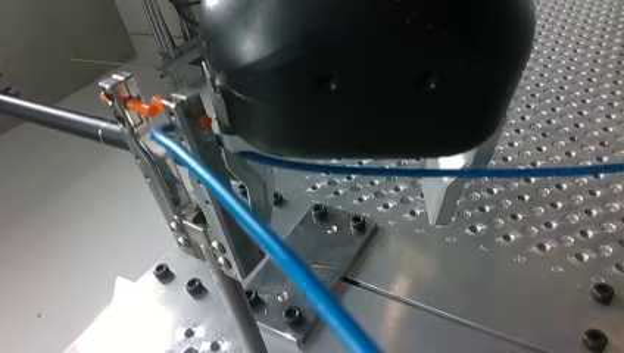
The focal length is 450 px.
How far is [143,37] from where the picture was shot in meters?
2.50

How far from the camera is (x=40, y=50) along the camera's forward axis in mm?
2109

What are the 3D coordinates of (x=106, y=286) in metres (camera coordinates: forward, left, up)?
(1.293, 0.606, -0.276)

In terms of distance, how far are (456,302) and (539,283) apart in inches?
1.86

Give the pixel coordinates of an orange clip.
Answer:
(139, 108)

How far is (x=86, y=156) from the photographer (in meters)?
1.88

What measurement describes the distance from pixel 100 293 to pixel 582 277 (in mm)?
1298

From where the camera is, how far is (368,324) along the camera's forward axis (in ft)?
0.81

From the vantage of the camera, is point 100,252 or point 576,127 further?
point 100,252

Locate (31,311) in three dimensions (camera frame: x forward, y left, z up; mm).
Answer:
(1268, 808, -342)

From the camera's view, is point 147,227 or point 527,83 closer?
point 527,83

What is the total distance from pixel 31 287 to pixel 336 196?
1.35 m

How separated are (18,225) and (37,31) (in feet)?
3.38

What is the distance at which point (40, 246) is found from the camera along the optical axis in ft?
4.84

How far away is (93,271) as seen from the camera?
1347 mm

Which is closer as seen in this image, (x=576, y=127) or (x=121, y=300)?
(x=121, y=300)

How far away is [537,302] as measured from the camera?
241 mm

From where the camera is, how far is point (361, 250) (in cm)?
28.5
